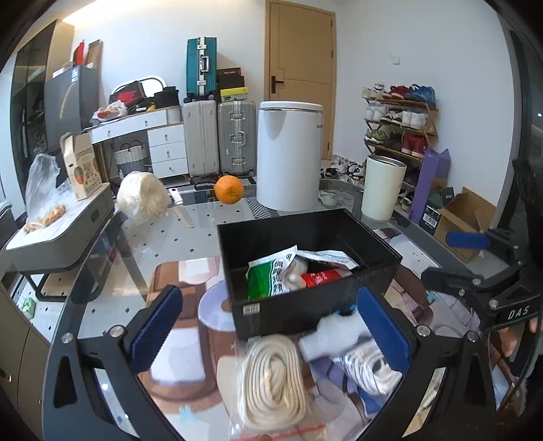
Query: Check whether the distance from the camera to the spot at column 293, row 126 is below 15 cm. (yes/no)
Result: no
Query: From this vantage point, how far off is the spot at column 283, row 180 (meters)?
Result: 0.410 m
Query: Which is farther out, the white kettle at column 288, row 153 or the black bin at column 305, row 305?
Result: the white kettle
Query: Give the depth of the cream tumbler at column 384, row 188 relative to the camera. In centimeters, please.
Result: 35.1 cm
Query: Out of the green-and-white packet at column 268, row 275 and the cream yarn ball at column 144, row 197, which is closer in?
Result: the green-and-white packet
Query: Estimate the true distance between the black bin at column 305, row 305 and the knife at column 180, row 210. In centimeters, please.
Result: 36.0 cm
